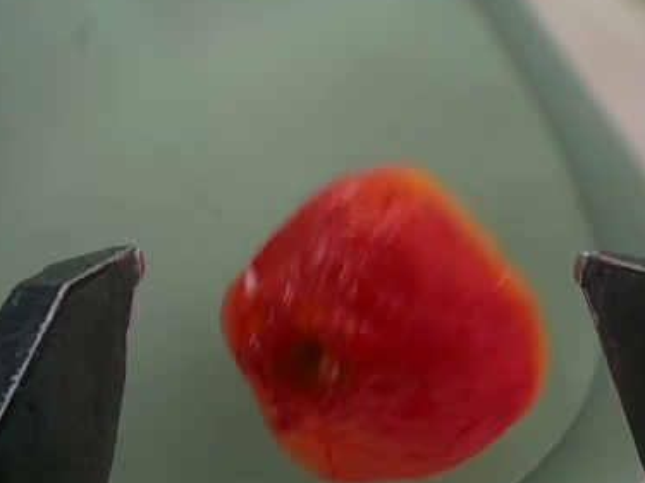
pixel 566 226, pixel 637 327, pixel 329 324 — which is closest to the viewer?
pixel 637 327

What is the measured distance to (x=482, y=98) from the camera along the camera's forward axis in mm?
206

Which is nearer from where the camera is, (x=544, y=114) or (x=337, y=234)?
(x=337, y=234)

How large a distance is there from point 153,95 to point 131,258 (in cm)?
12.5

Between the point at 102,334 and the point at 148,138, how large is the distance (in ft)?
0.435

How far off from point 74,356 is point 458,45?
17.1cm

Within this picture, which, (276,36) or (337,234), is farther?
(276,36)

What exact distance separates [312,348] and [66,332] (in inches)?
2.27

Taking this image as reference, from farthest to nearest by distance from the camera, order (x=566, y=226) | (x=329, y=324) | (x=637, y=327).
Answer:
(x=566, y=226), (x=329, y=324), (x=637, y=327)

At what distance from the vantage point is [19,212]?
0.201m

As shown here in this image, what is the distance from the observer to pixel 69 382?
0.240 feet

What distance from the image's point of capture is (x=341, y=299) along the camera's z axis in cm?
12.3

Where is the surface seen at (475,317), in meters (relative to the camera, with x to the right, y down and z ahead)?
(0.028, 0.014, 0.125)

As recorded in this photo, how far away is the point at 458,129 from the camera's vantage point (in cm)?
20.3

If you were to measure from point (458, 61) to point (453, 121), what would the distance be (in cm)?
2.2

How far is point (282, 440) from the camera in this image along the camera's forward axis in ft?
0.437

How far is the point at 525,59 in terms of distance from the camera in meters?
0.210

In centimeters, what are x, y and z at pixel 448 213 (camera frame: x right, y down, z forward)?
(2.5, -0.6, 13.6)

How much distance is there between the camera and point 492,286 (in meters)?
0.129

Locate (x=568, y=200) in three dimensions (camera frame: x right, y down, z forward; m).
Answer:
(0.069, -0.012, 0.193)

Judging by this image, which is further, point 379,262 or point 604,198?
point 604,198

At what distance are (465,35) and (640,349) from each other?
0.149m

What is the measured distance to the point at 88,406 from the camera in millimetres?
78
